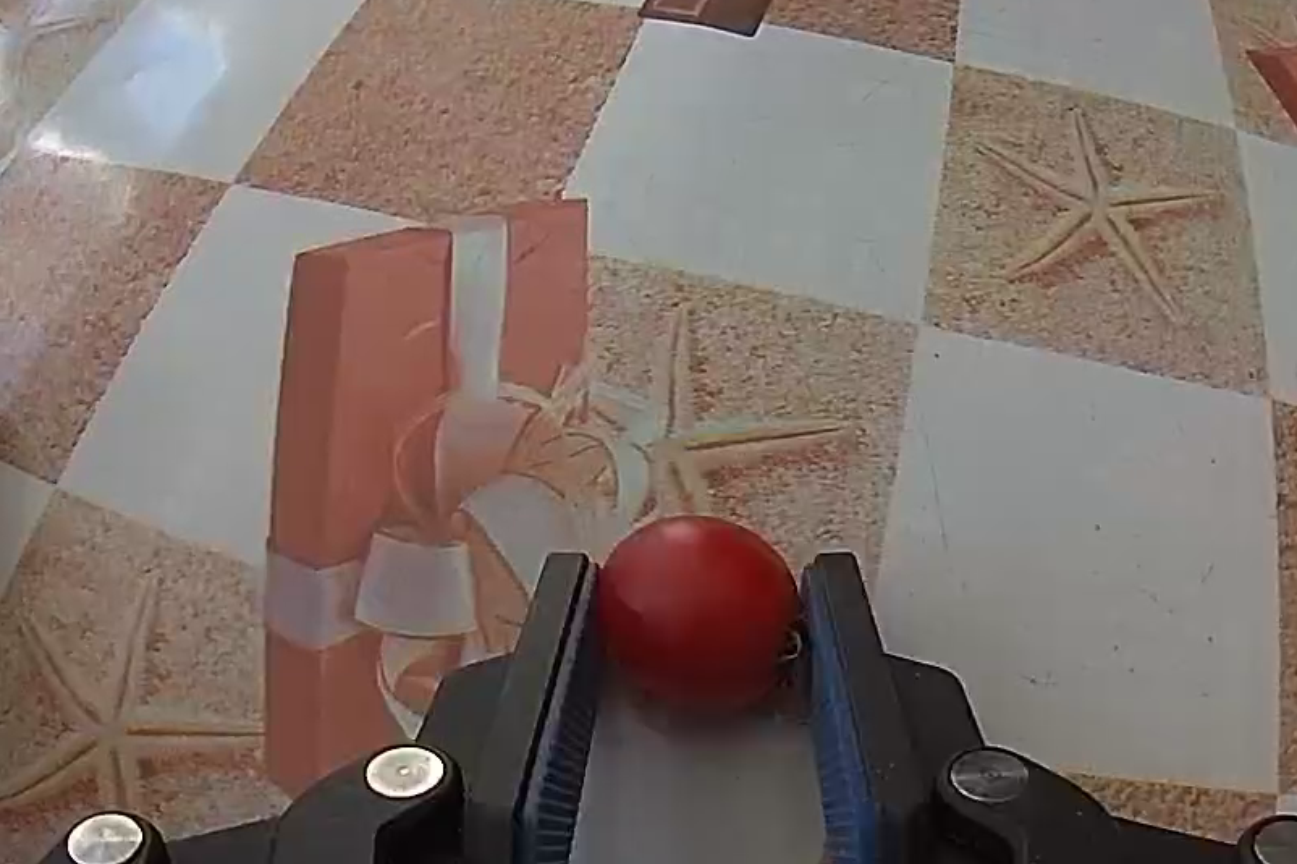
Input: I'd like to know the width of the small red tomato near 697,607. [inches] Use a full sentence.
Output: A gripper closing on the small red tomato near 697,607 needs an opening of about 0.9 inches.
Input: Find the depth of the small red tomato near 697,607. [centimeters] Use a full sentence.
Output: The distance from the camera to the small red tomato near 697,607 is 10.8 centimeters.
